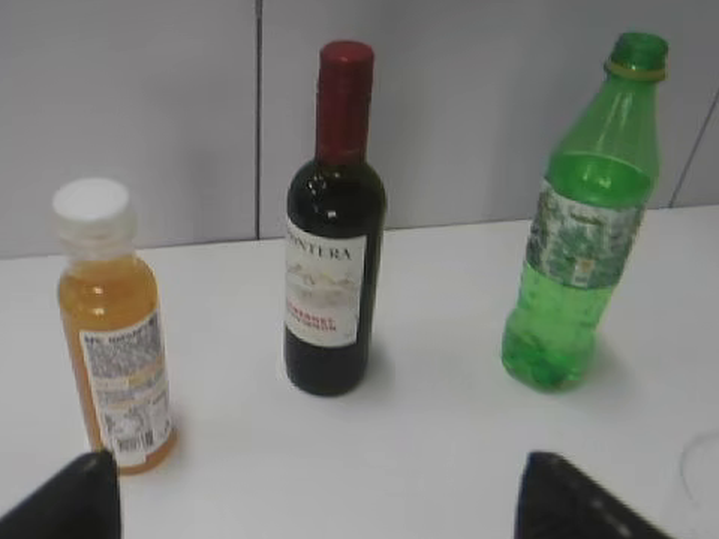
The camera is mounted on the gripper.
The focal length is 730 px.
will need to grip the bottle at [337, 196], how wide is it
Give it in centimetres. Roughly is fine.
5 centimetres.

